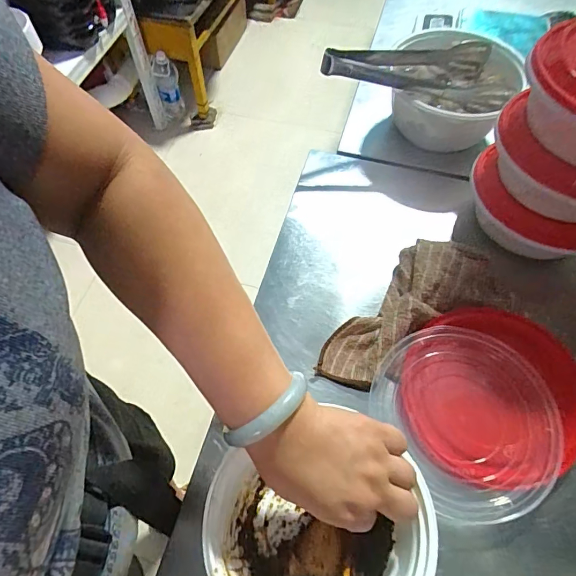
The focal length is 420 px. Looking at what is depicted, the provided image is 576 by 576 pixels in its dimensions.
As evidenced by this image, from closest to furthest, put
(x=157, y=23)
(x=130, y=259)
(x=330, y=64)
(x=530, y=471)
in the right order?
(x=130, y=259) → (x=530, y=471) → (x=330, y=64) → (x=157, y=23)

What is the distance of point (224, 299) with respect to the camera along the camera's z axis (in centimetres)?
26.9

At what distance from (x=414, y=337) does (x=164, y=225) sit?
27.0 centimetres

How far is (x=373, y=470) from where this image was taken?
0.940 ft

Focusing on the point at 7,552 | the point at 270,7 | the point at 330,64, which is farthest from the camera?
the point at 270,7

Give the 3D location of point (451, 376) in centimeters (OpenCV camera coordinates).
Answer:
(15.9, 8.6, 40.4)

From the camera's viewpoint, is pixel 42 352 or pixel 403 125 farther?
pixel 403 125

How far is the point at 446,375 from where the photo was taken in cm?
40.4

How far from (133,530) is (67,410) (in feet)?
0.546

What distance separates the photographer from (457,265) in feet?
1.447

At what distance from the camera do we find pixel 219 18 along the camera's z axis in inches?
57.89

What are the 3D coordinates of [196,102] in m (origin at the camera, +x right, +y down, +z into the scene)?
(-0.397, -0.800, 1.795)

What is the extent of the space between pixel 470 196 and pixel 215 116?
1549 millimetres

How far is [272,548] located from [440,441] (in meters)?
0.173

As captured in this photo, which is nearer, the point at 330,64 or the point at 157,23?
the point at 330,64

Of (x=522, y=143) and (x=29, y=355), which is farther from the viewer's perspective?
(x=522, y=143)

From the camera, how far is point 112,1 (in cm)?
136.9

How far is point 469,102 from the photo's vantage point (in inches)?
19.89

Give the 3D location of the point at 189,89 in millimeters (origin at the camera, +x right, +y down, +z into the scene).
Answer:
(-416, -837, 1758)

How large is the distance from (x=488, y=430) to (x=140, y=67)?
5.861 feet

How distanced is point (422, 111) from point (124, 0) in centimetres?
142.3

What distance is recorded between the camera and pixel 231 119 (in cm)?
185.0

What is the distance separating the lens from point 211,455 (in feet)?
1.545
